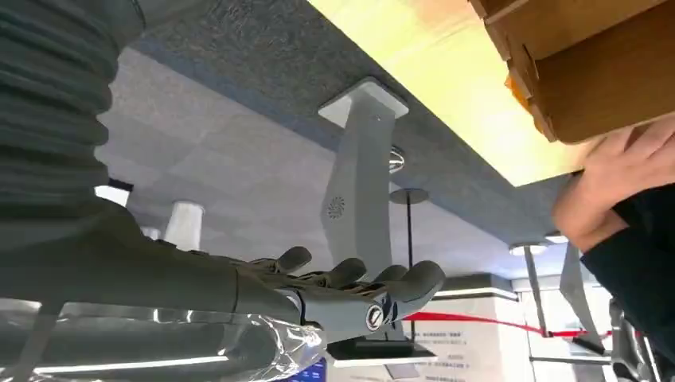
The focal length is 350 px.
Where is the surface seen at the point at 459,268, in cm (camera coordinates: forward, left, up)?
(481.2, -170.3, -105.4)

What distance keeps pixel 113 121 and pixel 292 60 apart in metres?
1.057

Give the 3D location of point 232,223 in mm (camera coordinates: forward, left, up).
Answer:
(3154, 963, -274)

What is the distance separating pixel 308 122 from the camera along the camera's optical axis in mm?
1708

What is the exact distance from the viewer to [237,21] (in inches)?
46.03

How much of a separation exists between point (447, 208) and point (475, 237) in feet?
3.035

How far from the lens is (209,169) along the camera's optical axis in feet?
7.230

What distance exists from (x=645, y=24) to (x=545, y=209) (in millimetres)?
2936

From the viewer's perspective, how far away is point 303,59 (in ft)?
4.341

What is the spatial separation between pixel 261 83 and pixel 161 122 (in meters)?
0.643

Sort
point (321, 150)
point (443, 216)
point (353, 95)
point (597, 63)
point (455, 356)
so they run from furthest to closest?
point (455, 356) > point (443, 216) > point (321, 150) > point (353, 95) > point (597, 63)

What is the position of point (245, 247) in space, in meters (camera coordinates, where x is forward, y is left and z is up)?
(3.854, 1.035, -0.602)

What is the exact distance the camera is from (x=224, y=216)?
9.879 ft

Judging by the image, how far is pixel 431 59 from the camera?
0.318 meters

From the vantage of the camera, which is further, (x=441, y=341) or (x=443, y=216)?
(x=441, y=341)

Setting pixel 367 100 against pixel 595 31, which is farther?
pixel 367 100

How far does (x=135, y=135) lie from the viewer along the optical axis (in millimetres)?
1855

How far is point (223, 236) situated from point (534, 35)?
358.8 cm

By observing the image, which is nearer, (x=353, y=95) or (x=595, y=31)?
(x=595, y=31)

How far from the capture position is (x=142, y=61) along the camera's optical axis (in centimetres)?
135.1

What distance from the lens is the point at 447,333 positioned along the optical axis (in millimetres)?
4969

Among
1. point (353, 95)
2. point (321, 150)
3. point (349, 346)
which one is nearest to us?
point (349, 346)

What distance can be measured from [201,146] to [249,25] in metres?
0.932
